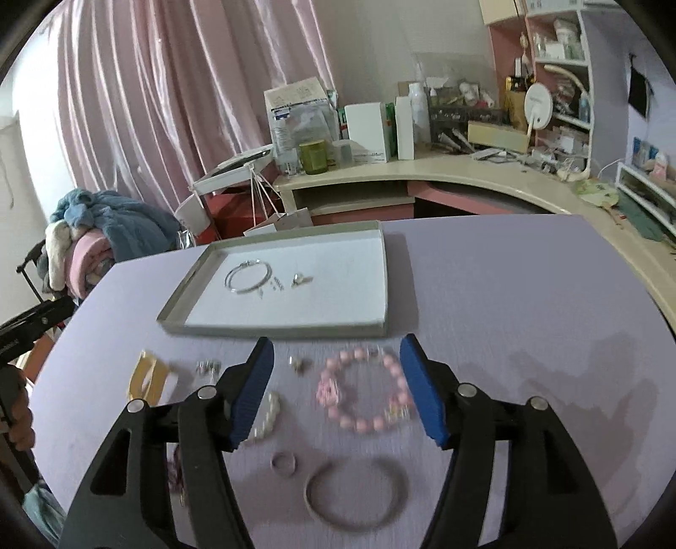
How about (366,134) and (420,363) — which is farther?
(366,134)

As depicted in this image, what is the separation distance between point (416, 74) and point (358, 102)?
272 mm

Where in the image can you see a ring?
[283,463]

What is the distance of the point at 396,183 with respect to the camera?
0.768 meters

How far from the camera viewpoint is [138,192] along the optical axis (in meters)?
1.051

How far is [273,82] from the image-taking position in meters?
0.819

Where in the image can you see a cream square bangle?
(145, 376)

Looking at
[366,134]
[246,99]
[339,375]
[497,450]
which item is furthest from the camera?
[246,99]

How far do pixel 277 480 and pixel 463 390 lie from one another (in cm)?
17.2

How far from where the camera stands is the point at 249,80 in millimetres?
794

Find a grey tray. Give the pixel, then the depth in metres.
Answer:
(182, 303), 0.338 metres

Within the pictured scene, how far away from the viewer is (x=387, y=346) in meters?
0.240

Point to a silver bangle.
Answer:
[248, 277]

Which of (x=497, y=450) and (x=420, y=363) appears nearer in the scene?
(x=420, y=363)

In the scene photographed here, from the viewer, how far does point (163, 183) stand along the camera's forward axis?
3.307 ft

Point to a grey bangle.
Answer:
(356, 494)

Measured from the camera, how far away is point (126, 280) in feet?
1.519

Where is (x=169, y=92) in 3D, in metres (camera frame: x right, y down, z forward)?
(-0.686, -0.744, 0.698)

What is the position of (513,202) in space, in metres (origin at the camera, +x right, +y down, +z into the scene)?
(0.454, -0.186, 0.539)

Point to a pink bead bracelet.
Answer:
[362,393]

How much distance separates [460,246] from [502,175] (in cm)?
41.5

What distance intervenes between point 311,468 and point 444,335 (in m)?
0.171

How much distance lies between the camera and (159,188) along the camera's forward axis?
3.340 ft
